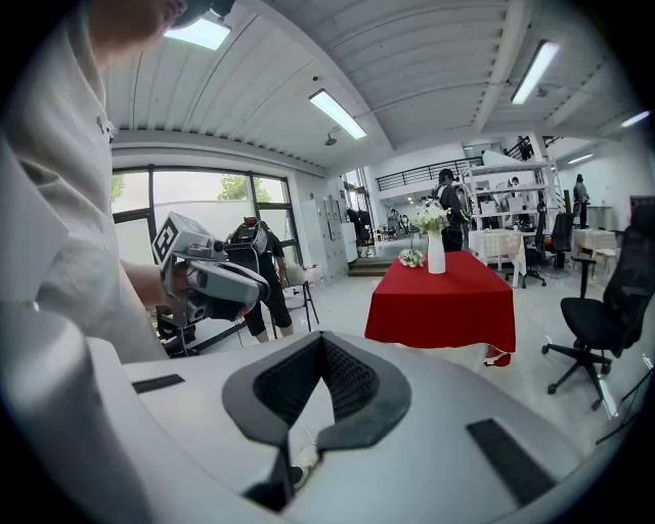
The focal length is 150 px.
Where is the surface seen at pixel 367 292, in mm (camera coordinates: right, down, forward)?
(750, 592, 2623)

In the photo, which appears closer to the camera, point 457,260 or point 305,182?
point 457,260

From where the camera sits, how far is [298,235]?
357.4 cm

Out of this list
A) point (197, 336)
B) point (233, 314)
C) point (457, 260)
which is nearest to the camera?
point (233, 314)

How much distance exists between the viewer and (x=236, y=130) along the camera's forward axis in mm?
1734

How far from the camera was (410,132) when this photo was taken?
243.5 centimetres

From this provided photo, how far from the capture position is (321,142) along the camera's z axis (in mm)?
2653

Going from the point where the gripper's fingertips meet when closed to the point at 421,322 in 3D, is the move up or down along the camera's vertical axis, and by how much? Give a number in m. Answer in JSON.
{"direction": "down", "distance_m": 0.229}

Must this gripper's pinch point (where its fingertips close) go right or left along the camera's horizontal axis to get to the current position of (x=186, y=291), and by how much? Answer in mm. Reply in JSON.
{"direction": "left", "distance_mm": 177}

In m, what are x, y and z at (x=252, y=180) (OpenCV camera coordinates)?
(-1.402, -1.502, 2.645)

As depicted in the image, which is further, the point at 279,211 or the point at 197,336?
the point at 279,211

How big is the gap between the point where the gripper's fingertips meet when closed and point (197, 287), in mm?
161

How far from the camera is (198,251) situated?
17.4 centimetres

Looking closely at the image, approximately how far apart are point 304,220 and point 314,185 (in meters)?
1.21

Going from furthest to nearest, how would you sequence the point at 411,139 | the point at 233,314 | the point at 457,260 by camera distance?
the point at 411,139 > the point at 457,260 > the point at 233,314

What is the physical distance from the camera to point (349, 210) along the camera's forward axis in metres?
4.31

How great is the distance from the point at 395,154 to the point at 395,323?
12.589 ft

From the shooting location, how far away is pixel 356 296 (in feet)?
8.38

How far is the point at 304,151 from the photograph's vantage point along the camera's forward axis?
2905 mm

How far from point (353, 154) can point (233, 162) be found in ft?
8.90

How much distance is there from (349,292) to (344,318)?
86.5 centimetres

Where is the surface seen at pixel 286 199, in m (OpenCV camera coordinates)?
(-0.903, -1.377, 3.399)

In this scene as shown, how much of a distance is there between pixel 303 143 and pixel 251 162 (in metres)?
1.05

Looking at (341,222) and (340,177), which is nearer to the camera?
(341,222)

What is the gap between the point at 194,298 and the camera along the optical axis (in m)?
0.18

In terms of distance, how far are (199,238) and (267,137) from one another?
290.9 centimetres

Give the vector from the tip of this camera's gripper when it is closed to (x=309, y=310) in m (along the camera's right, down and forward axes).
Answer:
(-0.236, 0.766, 2.243)
